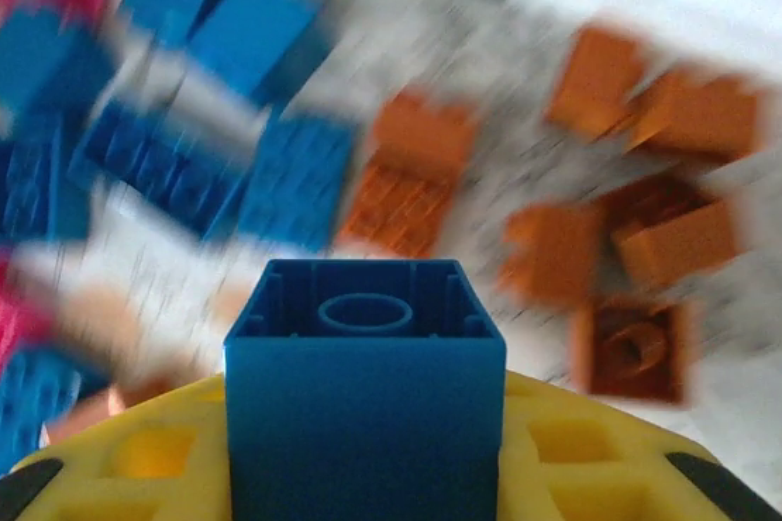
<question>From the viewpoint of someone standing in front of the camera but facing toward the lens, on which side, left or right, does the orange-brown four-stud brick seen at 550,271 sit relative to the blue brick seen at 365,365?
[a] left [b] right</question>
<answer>[a] left</answer>
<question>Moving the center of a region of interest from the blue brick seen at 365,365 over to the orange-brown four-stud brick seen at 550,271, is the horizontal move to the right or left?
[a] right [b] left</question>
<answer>[a] right</answer>
